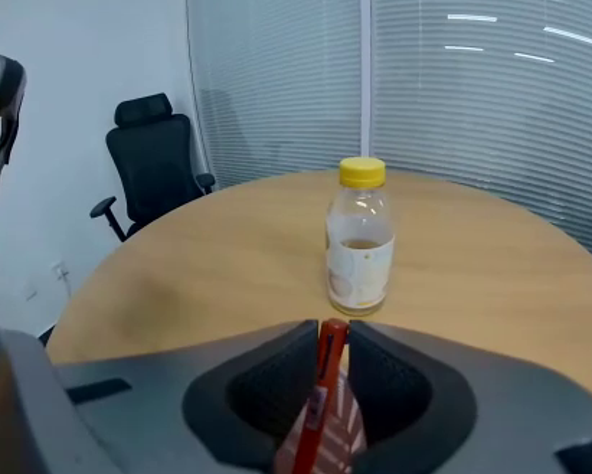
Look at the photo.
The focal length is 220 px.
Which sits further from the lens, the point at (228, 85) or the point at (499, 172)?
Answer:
the point at (228, 85)
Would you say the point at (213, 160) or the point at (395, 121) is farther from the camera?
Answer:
the point at (213, 160)
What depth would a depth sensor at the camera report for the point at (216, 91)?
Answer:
104.9 cm
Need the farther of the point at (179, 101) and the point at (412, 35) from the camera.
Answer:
the point at (179, 101)
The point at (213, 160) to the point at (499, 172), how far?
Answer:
151.1 cm
